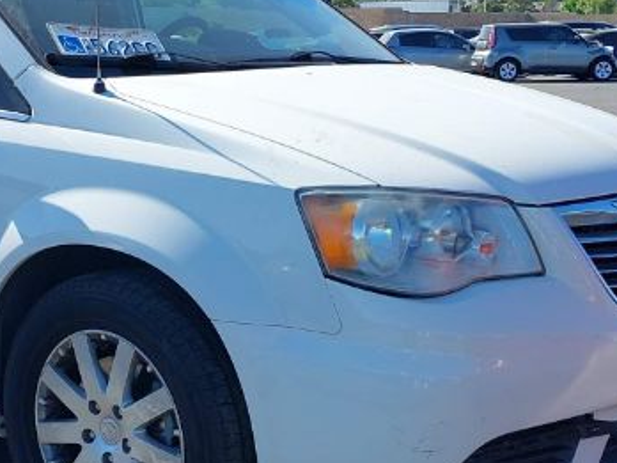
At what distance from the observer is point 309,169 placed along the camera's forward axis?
3.00 meters

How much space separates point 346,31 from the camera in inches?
183

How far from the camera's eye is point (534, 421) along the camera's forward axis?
2.99 m

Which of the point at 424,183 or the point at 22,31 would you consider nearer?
the point at 424,183

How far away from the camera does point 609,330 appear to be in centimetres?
310

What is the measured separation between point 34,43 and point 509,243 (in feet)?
4.73

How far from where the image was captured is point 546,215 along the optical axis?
309 centimetres

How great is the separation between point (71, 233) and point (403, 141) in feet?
2.84

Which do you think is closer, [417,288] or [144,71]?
[417,288]

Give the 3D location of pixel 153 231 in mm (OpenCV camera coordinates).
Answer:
(-380, 0, 3086)

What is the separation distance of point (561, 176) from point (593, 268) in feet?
0.81

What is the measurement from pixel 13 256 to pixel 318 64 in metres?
1.26

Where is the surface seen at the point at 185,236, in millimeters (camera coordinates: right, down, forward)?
(-297, 13, 3048)

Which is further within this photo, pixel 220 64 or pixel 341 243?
pixel 220 64

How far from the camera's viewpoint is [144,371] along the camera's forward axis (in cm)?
323

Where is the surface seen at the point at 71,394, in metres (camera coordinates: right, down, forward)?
(-0.63, 0.44, 3.33)

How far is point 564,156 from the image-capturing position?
10.9 feet

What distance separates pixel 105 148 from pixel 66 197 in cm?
17

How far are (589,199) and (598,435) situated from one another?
22.5 inches

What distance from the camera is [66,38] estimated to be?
359cm

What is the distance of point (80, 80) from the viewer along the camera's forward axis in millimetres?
3408
